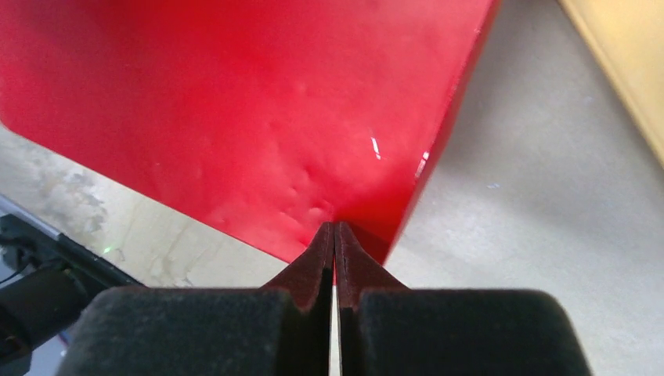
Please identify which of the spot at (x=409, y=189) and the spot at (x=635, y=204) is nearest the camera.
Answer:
The spot at (x=409, y=189).
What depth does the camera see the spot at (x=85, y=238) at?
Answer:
328 mm.
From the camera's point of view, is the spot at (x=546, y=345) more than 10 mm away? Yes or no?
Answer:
Yes.
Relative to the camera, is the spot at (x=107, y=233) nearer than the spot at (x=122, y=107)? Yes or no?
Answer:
No.
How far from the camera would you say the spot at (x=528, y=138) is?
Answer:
174 mm.
